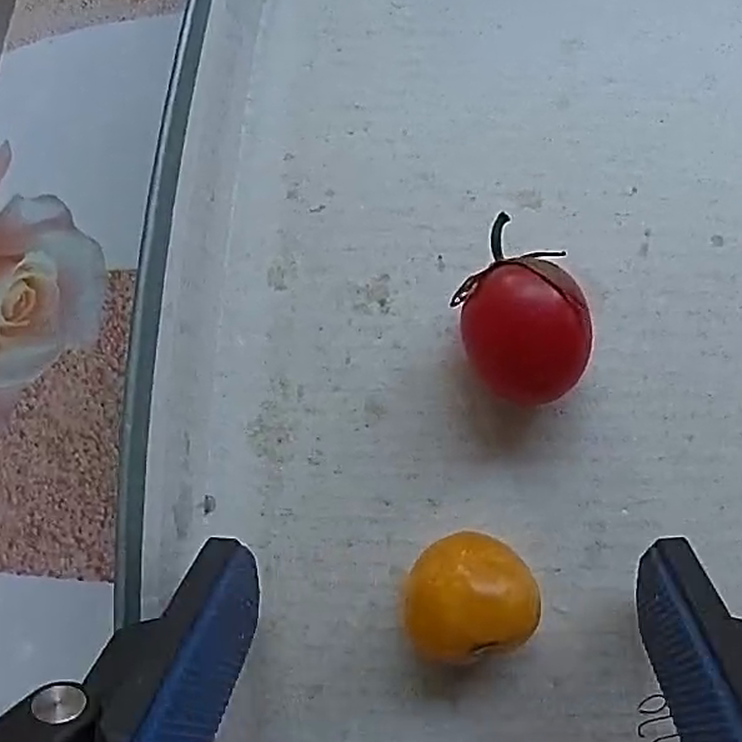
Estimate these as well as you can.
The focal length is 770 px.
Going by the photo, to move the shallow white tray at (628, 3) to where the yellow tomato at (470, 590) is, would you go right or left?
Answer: Left
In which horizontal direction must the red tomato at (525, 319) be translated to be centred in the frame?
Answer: Left
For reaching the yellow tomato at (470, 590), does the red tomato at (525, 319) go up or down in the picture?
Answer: Down
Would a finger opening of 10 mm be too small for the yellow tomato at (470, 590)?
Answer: Yes
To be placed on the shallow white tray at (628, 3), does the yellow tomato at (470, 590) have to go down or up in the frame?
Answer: Up
